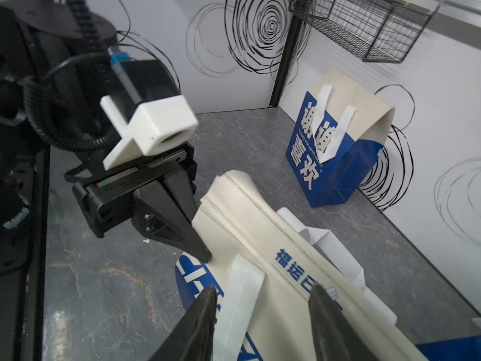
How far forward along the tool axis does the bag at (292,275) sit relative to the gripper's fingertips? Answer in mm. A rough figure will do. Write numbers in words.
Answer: Thirty-five millimetres.
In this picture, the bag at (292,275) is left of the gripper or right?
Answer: Right.
